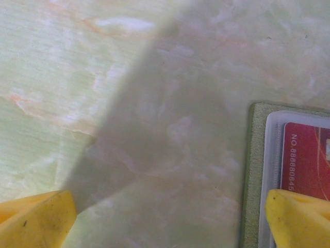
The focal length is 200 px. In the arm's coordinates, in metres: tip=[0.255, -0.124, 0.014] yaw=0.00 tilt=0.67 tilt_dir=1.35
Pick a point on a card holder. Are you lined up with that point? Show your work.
Card holder: at (253, 171)
Where the gripper would land if lowered straight down: (165, 185)
Offset right in the image ≈ 0.047 m
Offset up in the image ≈ 0.007 m
Image right, in the arm's axes = (cos(yaw), sin(yaw)) = (cos(0.00), sin(0.00)) = (1.000, 0.000)
Image up, in the arm's axes = (-sin(yaw), cos(yaw)) = (0.000, 1.000)
Move = offset right × image right + offset up × image up = 0.047 × (1.000, 0.000) + 0.007 × (0.000, 1.000) = (0.047, 0.007) m
Goal = tip + move = (0.255, -0.124) + (0.047, 0.007) = (0.302, -0.117) m
Length of the move = √(0.047² + 0.007²) = 0.048 m
Lined up (within 0.02 m)? 0.048 ≥ 0.02, so no
